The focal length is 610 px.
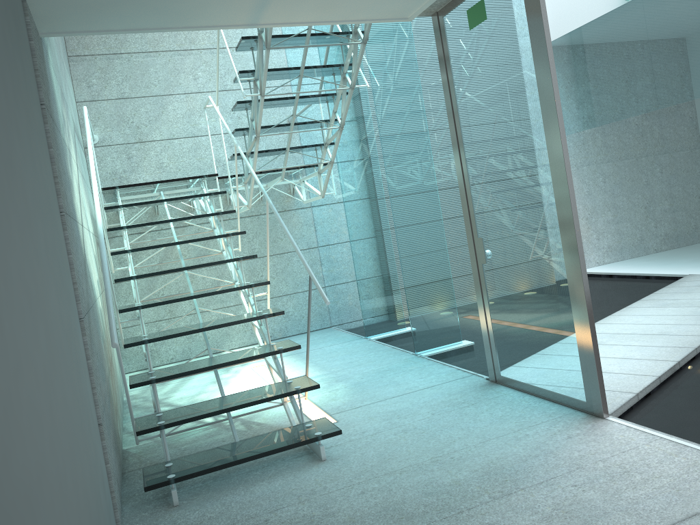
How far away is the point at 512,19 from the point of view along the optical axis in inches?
107

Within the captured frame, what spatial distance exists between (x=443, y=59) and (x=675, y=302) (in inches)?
109

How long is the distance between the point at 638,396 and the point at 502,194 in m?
1.13

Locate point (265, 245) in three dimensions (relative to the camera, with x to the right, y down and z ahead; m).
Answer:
(-0.81, 0.04, 5.83)

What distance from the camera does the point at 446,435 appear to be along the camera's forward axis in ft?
8.81

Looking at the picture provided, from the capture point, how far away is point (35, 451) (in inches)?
41.1

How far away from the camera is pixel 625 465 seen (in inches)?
83.6

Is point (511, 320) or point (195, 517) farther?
point (511, 320)

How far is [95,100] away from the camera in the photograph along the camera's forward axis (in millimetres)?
5337

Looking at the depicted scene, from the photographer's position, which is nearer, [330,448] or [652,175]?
[330,448]

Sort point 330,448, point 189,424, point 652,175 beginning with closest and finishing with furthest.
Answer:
point 330,448, point 189,424, point 652,175

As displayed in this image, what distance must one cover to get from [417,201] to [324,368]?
1395mm

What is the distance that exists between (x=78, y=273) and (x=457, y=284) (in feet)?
6.78

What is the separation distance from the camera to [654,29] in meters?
5.59

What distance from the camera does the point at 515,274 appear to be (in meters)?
3.00

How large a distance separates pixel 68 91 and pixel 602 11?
505cm

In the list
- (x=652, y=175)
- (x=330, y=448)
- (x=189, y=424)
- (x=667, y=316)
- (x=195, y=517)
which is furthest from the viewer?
(x=652, y=175)

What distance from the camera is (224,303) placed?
5678 mm

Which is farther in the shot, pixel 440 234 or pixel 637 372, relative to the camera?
pixel 440 234

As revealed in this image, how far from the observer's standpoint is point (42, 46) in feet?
8.69

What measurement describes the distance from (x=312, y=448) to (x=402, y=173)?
6.33 ft

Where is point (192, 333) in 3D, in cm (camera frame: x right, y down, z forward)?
(-81, 47, 313)

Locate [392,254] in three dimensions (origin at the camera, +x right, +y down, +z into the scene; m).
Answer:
(0.30, 0.09, 4.36)
